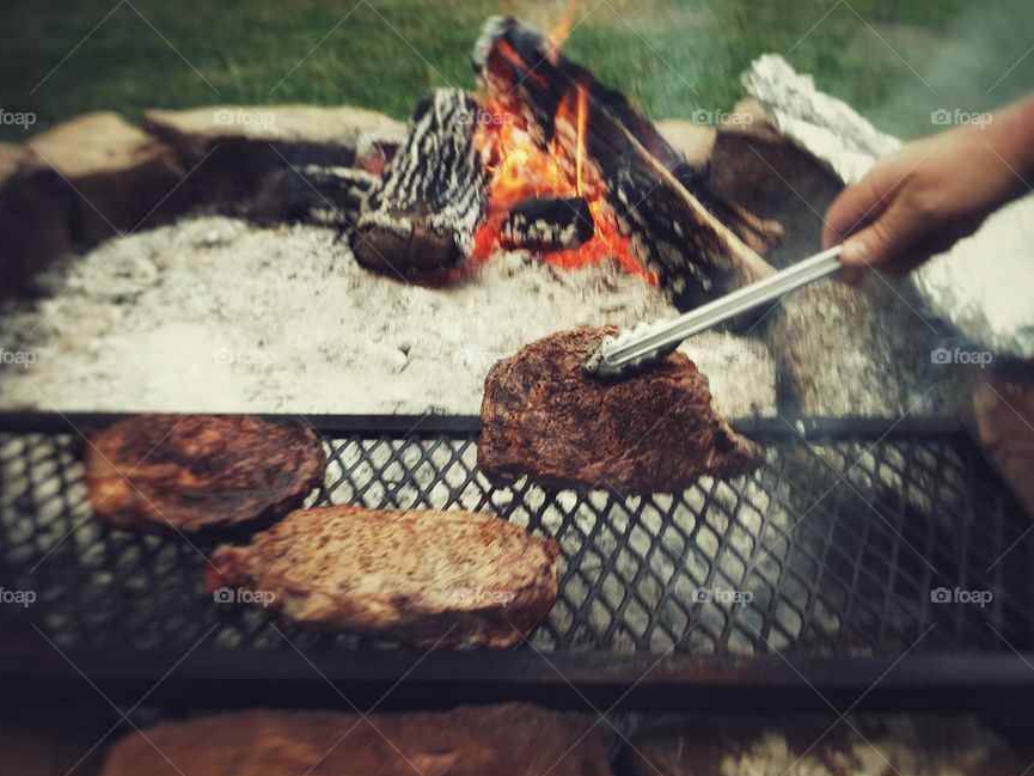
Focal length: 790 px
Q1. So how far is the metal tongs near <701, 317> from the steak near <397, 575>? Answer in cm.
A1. About 27 cm.

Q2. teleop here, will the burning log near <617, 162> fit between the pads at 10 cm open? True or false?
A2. True.

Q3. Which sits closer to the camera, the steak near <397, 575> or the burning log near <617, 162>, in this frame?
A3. The steak.

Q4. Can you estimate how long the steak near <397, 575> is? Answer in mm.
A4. About 226 mm.

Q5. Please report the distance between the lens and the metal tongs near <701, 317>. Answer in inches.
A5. About 21 in.

